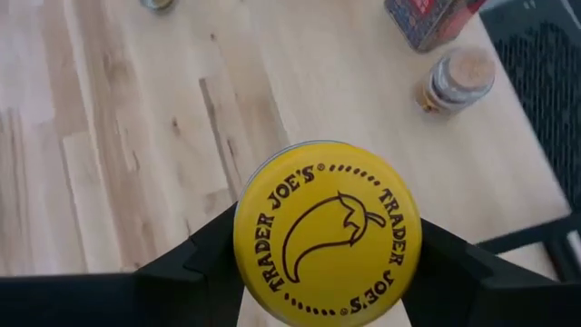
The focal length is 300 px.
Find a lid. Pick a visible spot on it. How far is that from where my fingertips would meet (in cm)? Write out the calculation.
Where the fingertips would meet: pixel (320, 216), depth ≈ 10.9 cm
Lid: pixel (328, 227), depth ≈ 7.3 cm
Ahead = object depth - fingertip depth = 7.3 - 10.9 = -3.6 cm
Right of the fingertips ≈ -0.2 cm
Down from the fingertips ≈ -0.3 cm
Distance = √(ahead² + right² + down²) = √((-3.6)² + (-0.2)² + (-0.3)²) = 3.6 cm
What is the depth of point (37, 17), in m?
0.468
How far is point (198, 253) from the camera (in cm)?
6.7
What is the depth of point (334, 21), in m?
0.271
